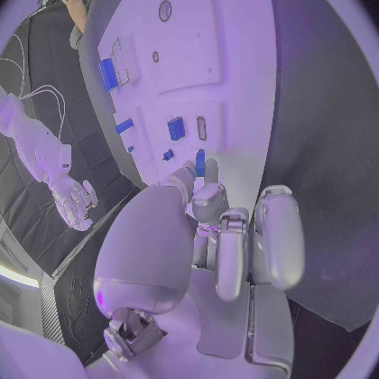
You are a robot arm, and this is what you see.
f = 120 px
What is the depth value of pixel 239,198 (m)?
approximately 0.163 m

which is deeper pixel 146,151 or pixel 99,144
pixel 99,144

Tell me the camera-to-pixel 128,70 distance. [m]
approximately 0.153 m

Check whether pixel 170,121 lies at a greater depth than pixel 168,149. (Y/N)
N

